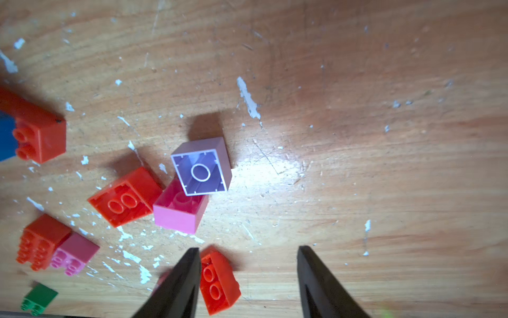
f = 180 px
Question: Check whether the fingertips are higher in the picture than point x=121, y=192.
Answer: No.

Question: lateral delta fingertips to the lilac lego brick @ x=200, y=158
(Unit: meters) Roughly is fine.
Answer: Left 0.03 m.

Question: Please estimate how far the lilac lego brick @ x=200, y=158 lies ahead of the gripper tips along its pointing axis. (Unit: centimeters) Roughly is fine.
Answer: 5 cm.

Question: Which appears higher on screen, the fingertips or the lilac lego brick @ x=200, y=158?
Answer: The lilac lego brick @ x=200, y=158.

